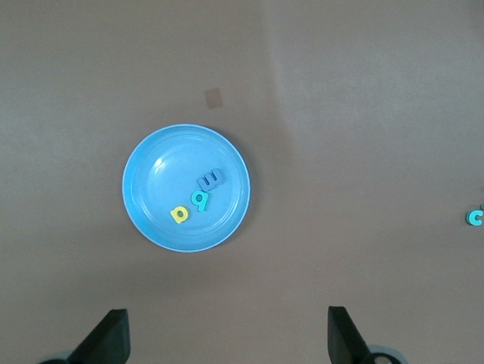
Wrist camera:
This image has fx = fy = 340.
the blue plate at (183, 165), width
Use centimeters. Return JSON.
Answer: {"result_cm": 19.6}
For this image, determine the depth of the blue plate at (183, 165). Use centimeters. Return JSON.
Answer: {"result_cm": 53.4}
